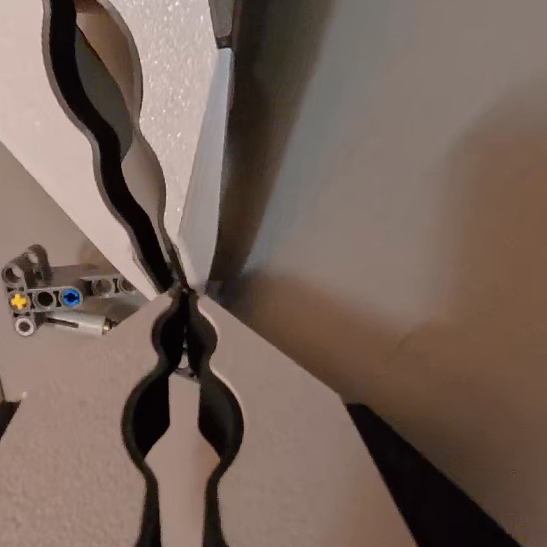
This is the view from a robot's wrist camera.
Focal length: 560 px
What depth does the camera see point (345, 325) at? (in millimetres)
168 mm
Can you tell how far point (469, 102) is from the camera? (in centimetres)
17.7 cm
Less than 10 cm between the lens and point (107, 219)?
nope
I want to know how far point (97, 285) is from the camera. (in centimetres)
16.6 cm
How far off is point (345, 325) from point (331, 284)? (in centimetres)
1.3 cm
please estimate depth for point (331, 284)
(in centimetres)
17.3 cm
